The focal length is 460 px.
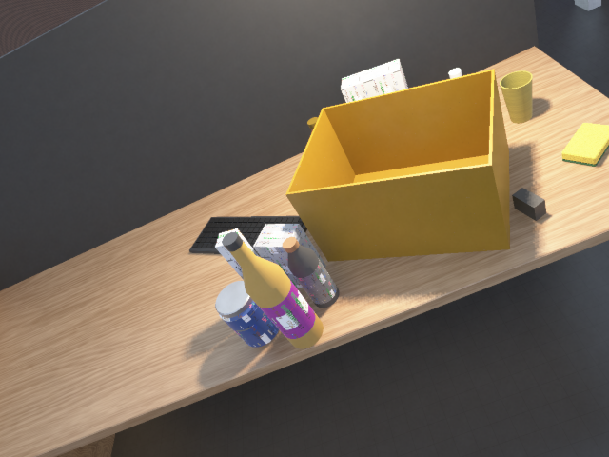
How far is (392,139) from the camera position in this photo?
1.12 metres

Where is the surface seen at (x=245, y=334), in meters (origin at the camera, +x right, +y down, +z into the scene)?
(-0.120, 0.216, 0.950)

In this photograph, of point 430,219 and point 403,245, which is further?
point 403,245

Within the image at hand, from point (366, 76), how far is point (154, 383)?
0.90m

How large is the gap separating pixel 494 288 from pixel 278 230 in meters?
0.98

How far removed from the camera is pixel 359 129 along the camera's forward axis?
112.6cm

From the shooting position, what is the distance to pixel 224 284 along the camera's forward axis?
3.870 ft

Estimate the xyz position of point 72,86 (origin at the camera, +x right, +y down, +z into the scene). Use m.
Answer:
(-0.604, -0.372, 1.251)

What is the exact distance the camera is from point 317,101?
4.411 ft

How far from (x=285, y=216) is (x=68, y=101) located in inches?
25.77

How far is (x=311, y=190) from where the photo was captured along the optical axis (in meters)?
0.91

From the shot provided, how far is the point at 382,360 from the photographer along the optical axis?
1.61 meters

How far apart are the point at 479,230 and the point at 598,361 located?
78.4 centimetres

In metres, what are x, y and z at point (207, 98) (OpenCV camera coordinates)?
(-0.268, -0.362, 1.307)

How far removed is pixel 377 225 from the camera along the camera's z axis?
0.93 m

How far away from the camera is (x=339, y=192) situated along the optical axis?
88.7 cm

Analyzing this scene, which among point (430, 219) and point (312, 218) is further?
point (312, 218)

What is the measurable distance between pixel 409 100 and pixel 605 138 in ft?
1.37

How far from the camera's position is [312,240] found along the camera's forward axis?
3.759ft

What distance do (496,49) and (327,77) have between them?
496mm
